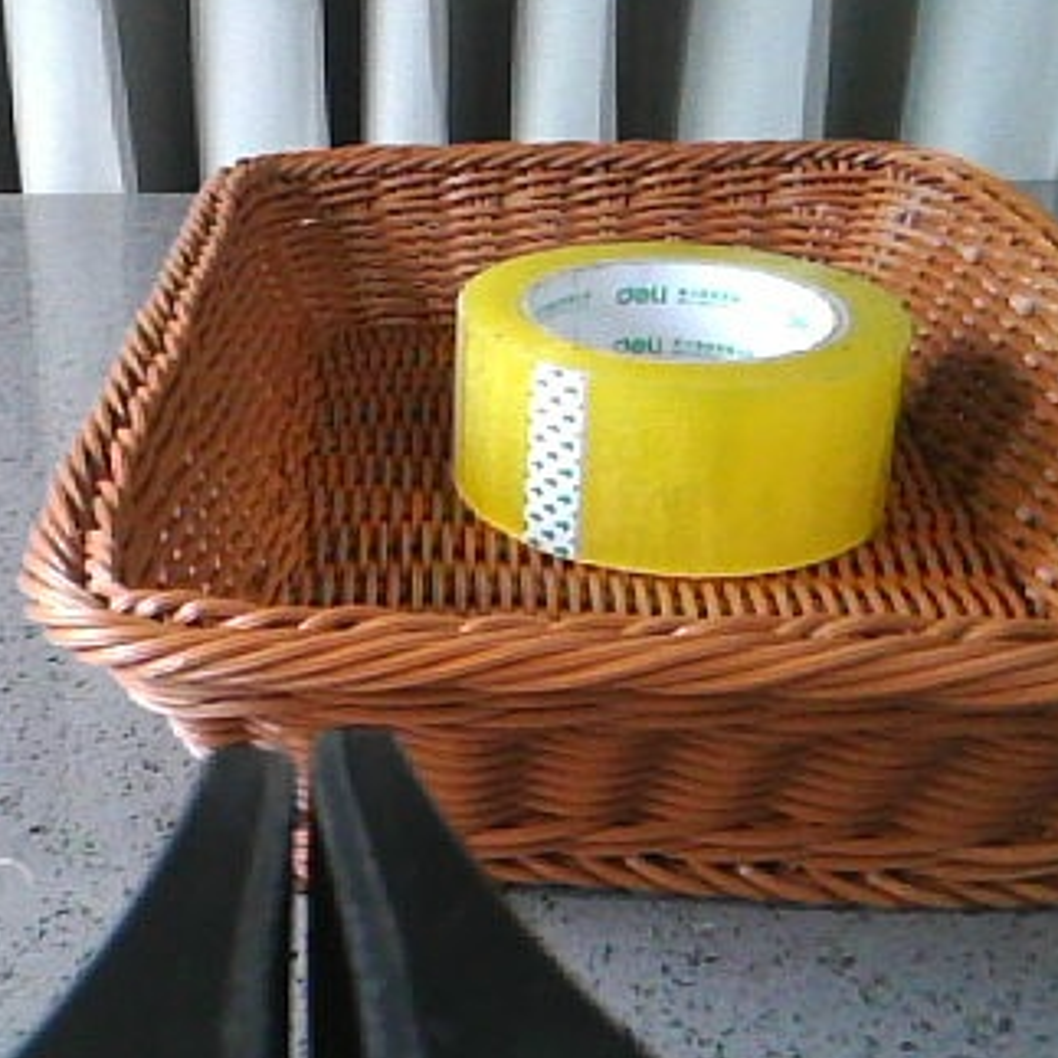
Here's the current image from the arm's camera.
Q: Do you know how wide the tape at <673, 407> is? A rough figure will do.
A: A gripper closing on the tape at <673, 407> needs an opening of about 11 cm.
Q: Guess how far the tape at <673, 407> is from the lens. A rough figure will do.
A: Looking through the camera, the tape at <673, 407> is about 37 cm away.
